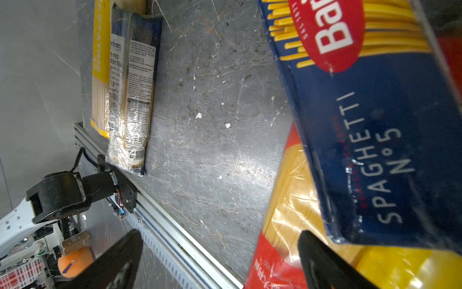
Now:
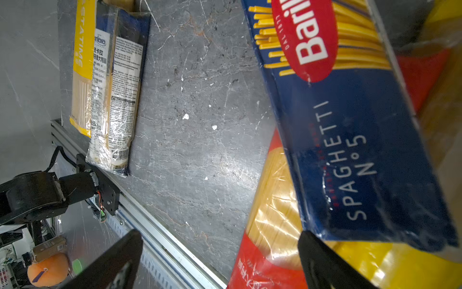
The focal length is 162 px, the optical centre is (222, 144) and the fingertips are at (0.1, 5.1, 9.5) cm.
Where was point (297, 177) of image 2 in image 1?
[318, 175]
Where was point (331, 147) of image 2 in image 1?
[358, 143]
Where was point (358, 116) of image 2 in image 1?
[390, 107]
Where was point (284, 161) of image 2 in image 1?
[302, 158]
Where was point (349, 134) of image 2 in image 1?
[379, 128]
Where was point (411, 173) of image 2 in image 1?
[458, 171]
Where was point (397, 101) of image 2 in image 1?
[439, 88]
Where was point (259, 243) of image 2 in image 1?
[276, 244]
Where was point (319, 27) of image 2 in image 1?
[342, 11]
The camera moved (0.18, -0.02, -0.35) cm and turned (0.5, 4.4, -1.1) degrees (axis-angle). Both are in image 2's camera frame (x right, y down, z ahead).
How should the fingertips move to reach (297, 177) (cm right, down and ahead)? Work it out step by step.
In image 1: (318, 175)
Lens distortion: small
Without the rotation = (318, 175) rotated by (-0.5, -4.4, 1.1) degrees = (301, 177)
Disparity in x = 301 - 297 = 4 px, too small to triangulate
Estimated depth: about 11.4 cm
Right of the camera: about 5.3 cm
Down from the camera: about 2.1 cm
From the fingertips = (right, down, depth) - fingertips = (5.3, 2.1, 11.4) - (0.1, 5.1, 9.5) = (5.2, -3.0, 1.9) cm
Between the fingers? no
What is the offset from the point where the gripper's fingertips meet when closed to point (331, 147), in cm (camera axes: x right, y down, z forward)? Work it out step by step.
In image 1: (358, 143)
Lens distortion: small
Without the rotation = (358, 143) rotated by (-0.5, -4.4, 1.1) degrees = (338, 147)
Disparity in x = 338 - 331 = 7 px, too small to triangulate
Estimated depth: about 10.1 cm
Right of the camera = (x - centre x) * depth / focal length = (331 - 222) * 10.1 / 162 = 6.8 cm
Down from the camera = (y - centre y) * depth / focal length = (147 - 144) * 10.1 / 162 = 0.2 cm
From the fingertips = (right, down, depth) - fingertips = (6.8, 0.2, 10.1) - (0.1, 5.1, 9.5) = (6.7, -4.9, 0.6) cm
Between the fingers? no
